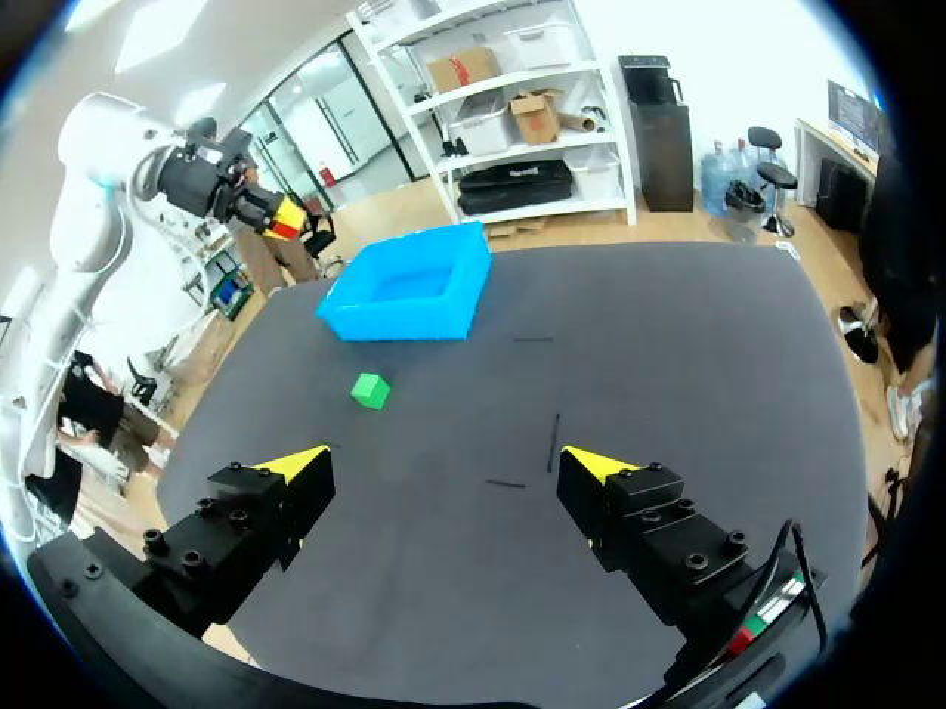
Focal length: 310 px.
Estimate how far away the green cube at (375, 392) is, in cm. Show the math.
Actual span: about 4.5 cm
Edge pixels: (355, 382), (388, 399)
Span in pixels = sqrt((388 - 355)^2 + (399 - 382)^2) = 37 px
Depth = focal length * actual span / span in pixels = 310 * 4.5 / 37 = 37.7 cm
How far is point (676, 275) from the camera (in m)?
0.318
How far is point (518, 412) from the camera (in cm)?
29.5
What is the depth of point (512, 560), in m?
0.204
